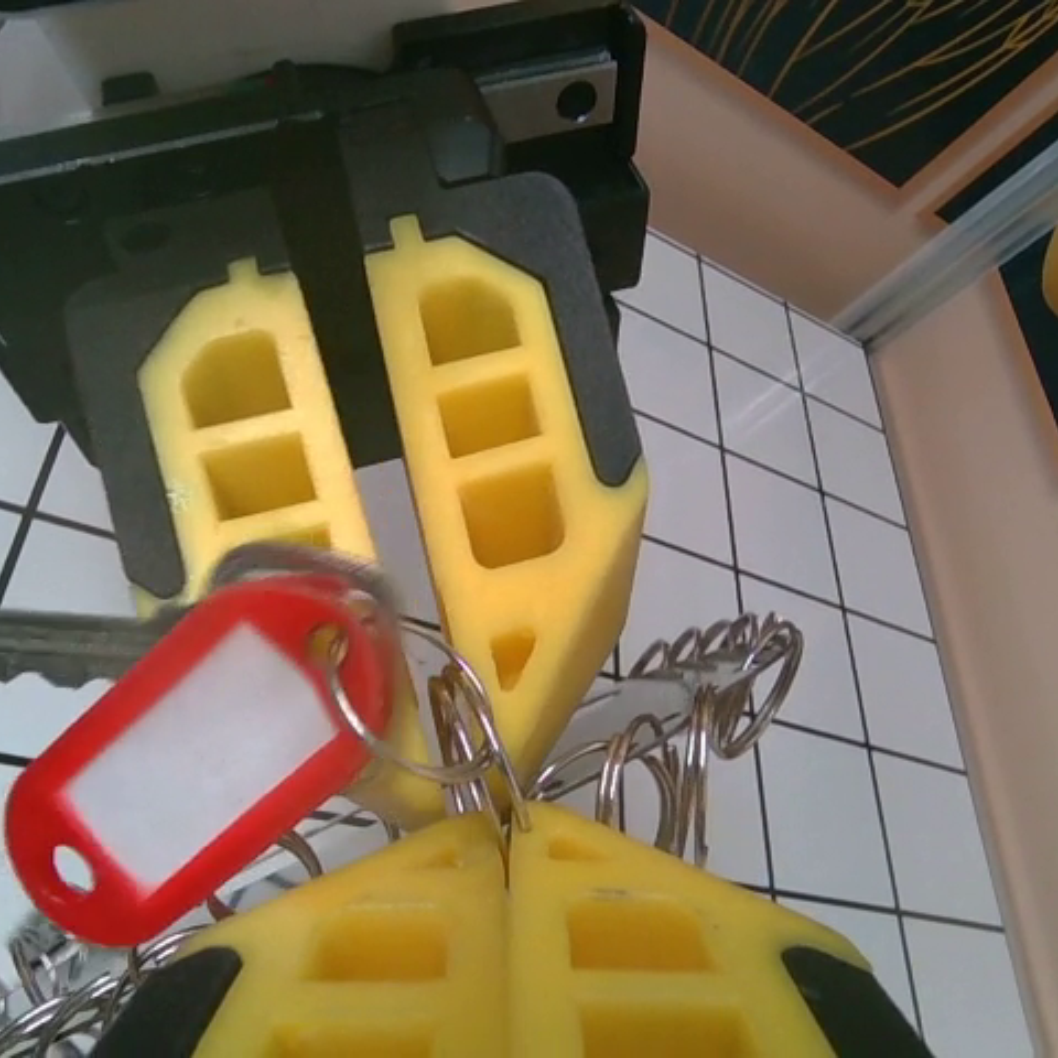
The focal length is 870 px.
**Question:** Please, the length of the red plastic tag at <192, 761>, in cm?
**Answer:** 3.8 centimetres.

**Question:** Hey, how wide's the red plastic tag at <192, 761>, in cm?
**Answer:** 2.1 centimetres.

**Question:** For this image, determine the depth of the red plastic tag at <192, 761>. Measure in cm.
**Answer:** 7.8 centimetres.

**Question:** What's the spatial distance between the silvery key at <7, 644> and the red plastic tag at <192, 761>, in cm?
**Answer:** 3.1 centimetres.

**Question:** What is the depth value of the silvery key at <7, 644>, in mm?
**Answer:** 94 millimetres.

